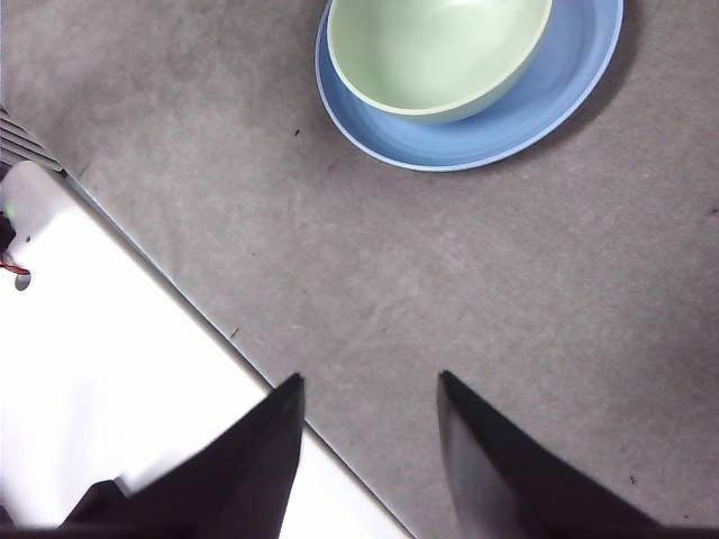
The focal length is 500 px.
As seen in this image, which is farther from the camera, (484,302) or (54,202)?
(54,202)

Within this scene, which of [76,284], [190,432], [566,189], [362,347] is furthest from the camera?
[76,284]

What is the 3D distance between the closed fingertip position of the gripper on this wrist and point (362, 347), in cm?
21.4

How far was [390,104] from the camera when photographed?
1.086 ft

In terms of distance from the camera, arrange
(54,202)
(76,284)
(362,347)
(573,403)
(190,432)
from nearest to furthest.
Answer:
(573,403), (362,347), (190,432), (76,284), (54,202)

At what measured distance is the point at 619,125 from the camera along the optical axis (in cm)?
30.8

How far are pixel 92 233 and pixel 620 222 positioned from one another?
1.326ft

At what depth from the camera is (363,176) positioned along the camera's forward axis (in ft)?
1.187

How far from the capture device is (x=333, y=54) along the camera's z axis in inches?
12.61

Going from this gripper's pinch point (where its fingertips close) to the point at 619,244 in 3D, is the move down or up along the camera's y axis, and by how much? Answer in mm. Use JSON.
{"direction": "up", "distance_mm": 43}

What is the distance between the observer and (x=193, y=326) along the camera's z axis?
14.98 inches

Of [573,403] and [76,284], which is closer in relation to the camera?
[573,403]

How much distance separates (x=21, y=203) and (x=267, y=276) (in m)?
0.272

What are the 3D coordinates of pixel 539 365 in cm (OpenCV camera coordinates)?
(10.0, 5.7, 29.7)

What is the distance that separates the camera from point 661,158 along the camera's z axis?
0.296 metres

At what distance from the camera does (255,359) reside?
35.9 cm

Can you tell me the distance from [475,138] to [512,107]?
2.9 cm

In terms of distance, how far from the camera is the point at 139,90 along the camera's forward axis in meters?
0.448

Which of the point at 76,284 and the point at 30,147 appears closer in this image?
the point at 76,284

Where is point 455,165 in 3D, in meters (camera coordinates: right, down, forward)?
(0.055, -0.064, 0.317)

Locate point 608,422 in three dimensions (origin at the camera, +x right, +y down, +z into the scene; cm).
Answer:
(13.2, 8.5, 28.0)

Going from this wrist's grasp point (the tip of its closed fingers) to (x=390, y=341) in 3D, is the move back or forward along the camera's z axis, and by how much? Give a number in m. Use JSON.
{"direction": "forward", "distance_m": 0.207}

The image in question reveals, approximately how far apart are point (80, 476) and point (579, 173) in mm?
416

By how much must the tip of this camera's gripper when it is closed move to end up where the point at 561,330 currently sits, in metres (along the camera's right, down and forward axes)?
(0.112, 0.007, 0.174)

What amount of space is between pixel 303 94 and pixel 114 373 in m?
0.261

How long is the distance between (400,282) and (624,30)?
0.695 feet

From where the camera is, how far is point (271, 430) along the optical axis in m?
0.093
